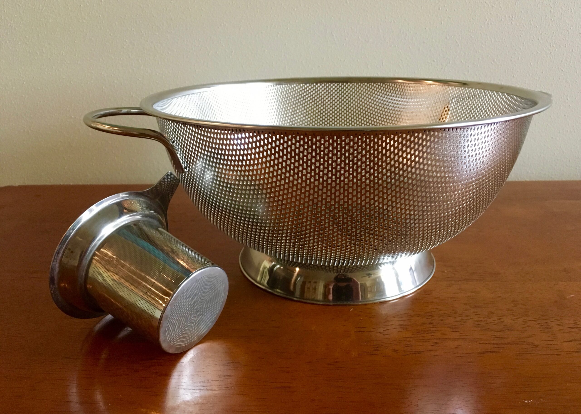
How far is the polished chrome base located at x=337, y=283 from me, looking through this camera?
The camera is 40.3 cm from the polished chrome base located at x=337, y=283.
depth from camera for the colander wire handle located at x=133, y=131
Around 37.1 cm.
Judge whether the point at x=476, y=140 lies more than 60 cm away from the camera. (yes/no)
No
